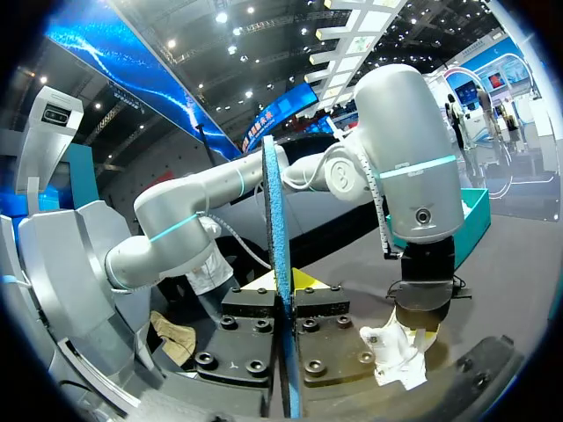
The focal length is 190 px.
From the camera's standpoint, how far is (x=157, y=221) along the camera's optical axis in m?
0.298

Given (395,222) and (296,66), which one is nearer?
(395,222)

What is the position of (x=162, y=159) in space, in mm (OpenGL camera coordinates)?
(-4547, 1588, -5687)

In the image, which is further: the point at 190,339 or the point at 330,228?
the point at 330,228

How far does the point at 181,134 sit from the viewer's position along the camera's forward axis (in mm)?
5794

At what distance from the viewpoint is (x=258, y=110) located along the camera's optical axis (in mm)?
6329

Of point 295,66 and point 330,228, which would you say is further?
point 295,66

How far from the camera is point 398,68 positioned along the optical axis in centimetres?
12.4

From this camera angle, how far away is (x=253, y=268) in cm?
281.4

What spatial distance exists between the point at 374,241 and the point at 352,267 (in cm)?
21.3

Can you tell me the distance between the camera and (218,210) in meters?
2.618

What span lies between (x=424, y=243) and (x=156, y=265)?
17.53 inches

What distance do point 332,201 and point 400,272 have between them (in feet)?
7.183

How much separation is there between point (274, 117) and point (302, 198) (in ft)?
13.830

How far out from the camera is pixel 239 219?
2.642m

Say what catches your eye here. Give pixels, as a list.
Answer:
- insole [277, 202]

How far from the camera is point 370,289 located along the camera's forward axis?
0.537 metres

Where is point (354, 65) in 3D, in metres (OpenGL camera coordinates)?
(2.577, 5.142, -5.255)
